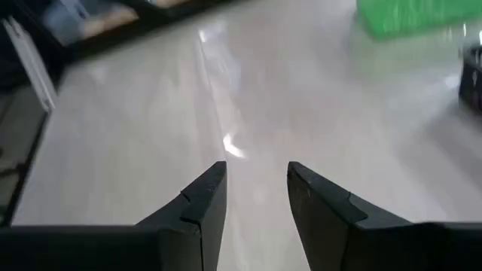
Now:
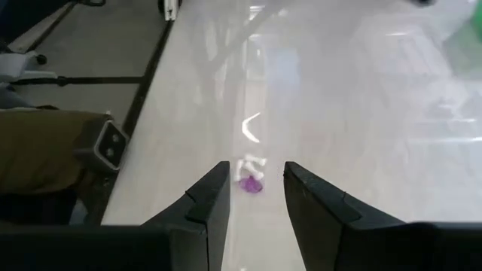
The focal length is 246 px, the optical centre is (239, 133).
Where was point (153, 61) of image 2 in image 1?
[23, 174]
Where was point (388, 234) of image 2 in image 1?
on the gripper
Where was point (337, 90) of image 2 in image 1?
[219, 154]
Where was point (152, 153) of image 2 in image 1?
out of view
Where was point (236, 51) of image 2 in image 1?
[112, 133]
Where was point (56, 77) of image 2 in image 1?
[15, 166]
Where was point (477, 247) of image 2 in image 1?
on the gripper
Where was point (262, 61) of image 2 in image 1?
[139, 138]
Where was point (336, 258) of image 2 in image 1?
on the gripper
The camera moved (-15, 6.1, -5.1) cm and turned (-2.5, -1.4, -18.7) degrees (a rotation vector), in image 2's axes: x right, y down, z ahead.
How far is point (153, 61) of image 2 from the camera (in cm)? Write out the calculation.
Match in image 1: (23, 174)
Lens distortion: small
Without the rotation = (23, 174) rotated by (2.5, 1.4, 18.7) degrees = (33, 94)
Shift in x = 33 - 153 = -120 px
Pixels from centre = 33 - 239 = -206 px
Depth = (focal length * move right - pixels from centre * move ahead) / shift = (246 * (-15) - (-206) * (-5.1)) / (-120) = (-3690 - 1050.6) / (-120) = -4740.6 / (-120) = 39.5 cm
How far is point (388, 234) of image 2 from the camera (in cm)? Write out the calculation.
Match in image 1: it moves with the camera, so can't triangulate
Depth: about 4.6 cm
